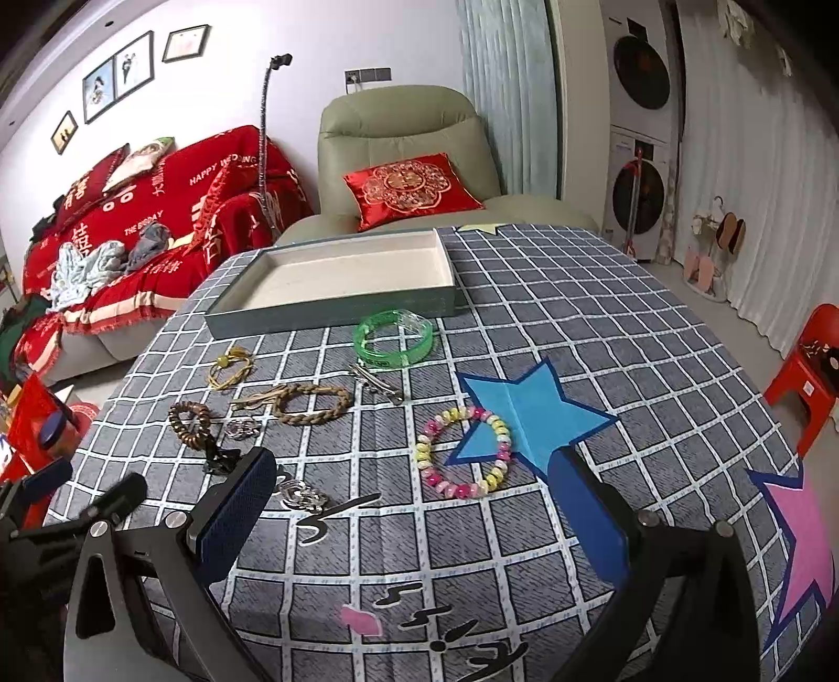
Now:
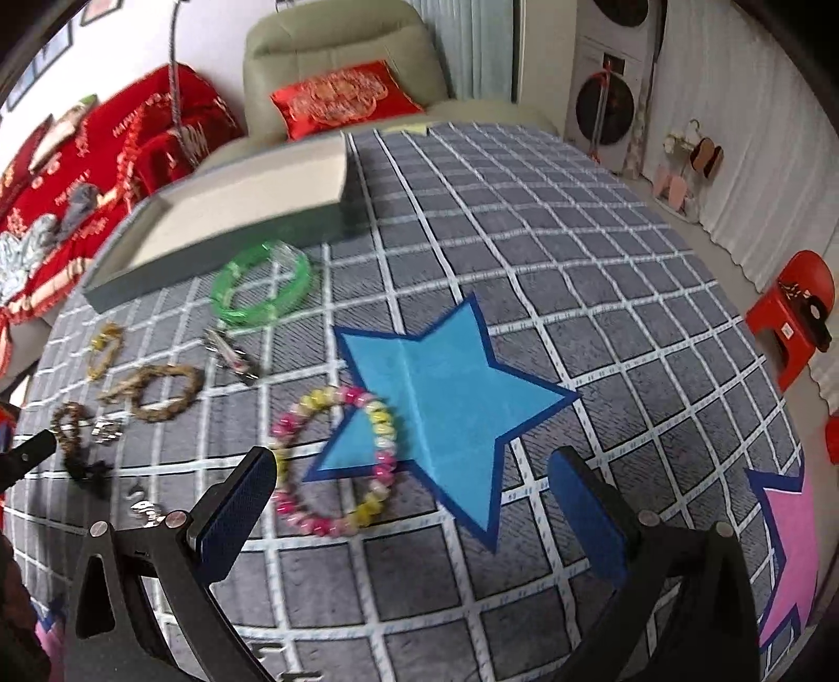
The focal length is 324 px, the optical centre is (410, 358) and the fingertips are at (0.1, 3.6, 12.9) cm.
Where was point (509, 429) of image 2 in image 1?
[577, 436]
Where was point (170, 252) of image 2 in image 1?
[297, 302]
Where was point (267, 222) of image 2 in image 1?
[392, 294]
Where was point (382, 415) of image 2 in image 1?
[501, 423]
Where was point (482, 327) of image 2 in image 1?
[555, 377]
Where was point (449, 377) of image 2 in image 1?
[538, 406]
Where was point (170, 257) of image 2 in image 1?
[297, 305]
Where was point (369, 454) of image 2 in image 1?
[492, 448]
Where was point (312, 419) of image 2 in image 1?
[449, 427]
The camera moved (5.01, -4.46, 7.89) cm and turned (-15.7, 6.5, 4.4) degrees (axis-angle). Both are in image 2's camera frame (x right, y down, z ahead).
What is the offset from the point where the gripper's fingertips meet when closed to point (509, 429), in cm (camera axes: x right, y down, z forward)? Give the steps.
In image 1: (577, 436)
Lens distortion: too large to triangulate
Depth: about 14.3 cm
Right of the camera: about 4.6 cm
Down from the camera: about 3.3 cm
Offset = (right, down, depth) - fingertips = (4.6, 3.3, 14.3) - (0.1, 3.6, 12.9) = (4.5, -0.3, 1.4) cm
Would the fingertips close on that exact spot? maybe
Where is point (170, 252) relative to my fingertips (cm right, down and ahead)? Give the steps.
In image 1: (297, 302)
Lens distortion: too large to triangulate
Depth: about 19.8 cm
Right of the camera: about -19.5 cm
Down from the camera: about -8.6 cm
Offset = (right, down, depth) - fingertips = (-19.5, -8.6, 19.8) - (0.1, 3.6, 12.9) = (-19.6, -12.2, 6.9) cm
Would the fingertips close on that exact spot? no
